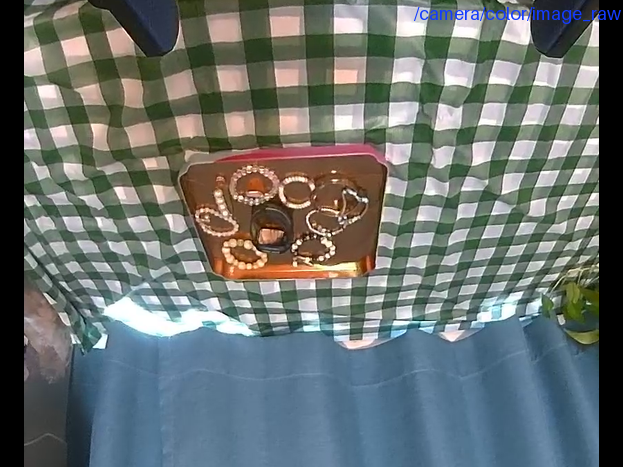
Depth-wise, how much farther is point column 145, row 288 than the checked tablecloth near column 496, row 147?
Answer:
0.243m.
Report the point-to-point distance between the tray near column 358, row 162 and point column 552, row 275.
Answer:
0.516m.
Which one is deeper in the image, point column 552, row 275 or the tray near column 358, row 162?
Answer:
Point column 552, row 275.
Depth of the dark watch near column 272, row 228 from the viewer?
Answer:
0.575m.
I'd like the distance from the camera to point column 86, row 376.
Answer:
0.768m.
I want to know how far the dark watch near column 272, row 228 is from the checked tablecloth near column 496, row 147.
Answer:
0.312m.
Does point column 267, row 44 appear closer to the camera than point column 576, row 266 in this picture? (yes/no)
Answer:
Yes.
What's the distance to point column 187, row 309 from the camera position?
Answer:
0.785m.
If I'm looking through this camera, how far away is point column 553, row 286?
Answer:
0.784m.
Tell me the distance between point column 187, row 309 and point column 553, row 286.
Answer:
0.739m.
